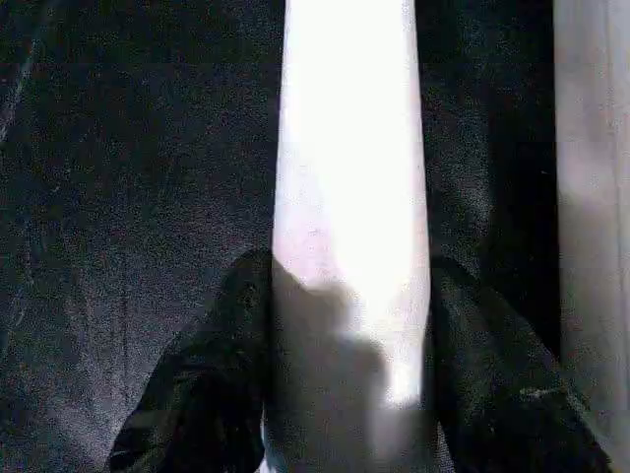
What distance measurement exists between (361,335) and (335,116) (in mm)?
49

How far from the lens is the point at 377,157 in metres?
0.087

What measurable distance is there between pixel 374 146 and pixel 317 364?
0.161 feet

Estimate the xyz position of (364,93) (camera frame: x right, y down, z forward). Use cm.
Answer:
(1.2, -3.4, 9.1)

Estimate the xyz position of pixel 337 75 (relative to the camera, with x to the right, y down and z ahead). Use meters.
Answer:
(0.005, -0.039, 0.092)

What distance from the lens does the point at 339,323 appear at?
80 millimetres

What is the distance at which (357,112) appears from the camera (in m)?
0.090

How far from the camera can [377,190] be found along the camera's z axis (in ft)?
0.280

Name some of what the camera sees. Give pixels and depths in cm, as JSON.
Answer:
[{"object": "leg", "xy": [348, 198], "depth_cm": 8.5}]

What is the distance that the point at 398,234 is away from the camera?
8.4 cm

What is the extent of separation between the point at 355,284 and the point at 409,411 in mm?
27

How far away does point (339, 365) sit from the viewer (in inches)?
3.08

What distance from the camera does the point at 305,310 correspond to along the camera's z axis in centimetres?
8.3

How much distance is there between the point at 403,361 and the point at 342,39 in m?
0.076

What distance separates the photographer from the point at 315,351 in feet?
0.263
